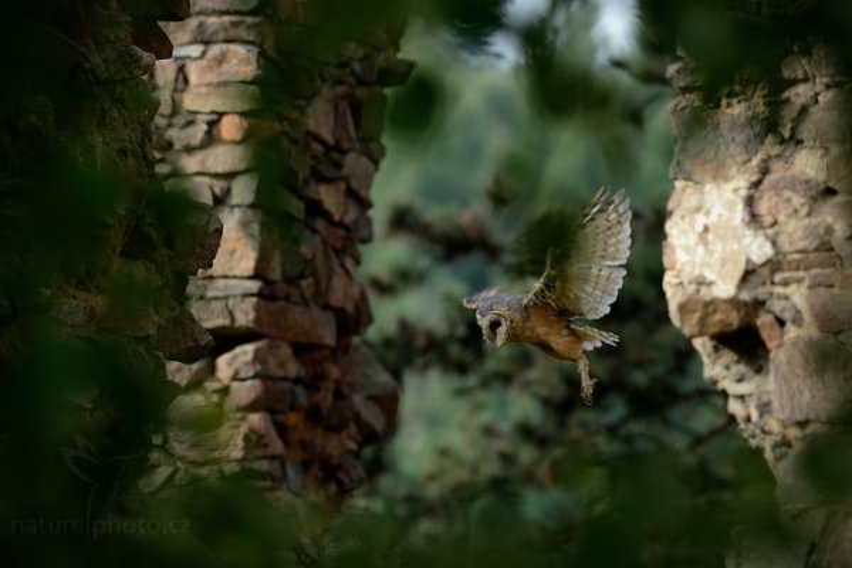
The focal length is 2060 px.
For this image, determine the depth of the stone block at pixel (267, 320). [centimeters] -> 474.0cm from the camera.
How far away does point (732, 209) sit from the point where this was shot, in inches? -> About 155.3in from the camera.
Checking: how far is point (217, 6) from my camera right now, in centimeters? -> I'd estimate 462.1cm.
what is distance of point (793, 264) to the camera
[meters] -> I'd say 3.863m.
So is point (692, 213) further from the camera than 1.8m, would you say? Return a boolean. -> true
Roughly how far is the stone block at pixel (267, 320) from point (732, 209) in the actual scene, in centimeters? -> The distance is about 125.9cm.
